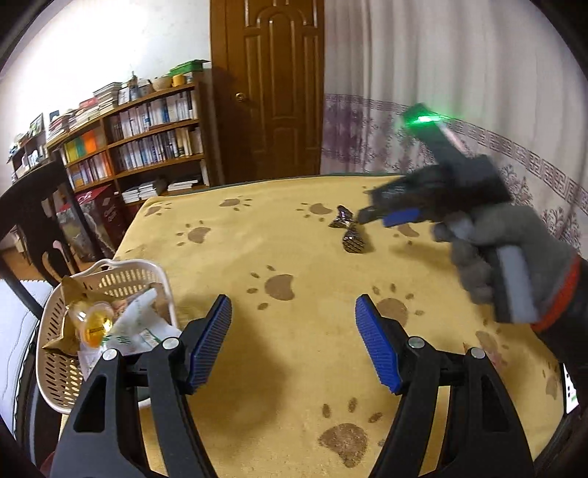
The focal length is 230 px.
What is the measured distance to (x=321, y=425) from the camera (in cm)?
14.5

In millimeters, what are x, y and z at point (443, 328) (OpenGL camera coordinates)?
(181, -105, -210)

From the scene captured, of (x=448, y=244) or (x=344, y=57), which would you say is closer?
(x=448, y=244)

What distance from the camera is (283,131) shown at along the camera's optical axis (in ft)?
5.163

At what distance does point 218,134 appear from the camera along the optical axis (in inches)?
59.52

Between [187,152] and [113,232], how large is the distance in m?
0.847

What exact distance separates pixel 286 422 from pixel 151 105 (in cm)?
176.4

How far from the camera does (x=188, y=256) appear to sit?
309 mm

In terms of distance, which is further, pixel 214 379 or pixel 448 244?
pixel 448 244

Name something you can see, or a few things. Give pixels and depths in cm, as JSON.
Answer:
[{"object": "yellow paw-print blanket", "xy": [294, 257], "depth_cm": 31.5}]

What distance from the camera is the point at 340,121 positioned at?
4.099 ft

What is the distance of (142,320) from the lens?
0.468 feet

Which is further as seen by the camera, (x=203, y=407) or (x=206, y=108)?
(x=206, y=108)

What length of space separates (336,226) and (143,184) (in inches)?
66.66

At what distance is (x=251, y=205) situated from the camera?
1.403 ft

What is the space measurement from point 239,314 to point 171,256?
0.152 metres

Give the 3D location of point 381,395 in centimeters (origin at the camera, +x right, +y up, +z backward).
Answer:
(8.4, -14.4, -16.3)

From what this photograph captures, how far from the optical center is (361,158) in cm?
121.6
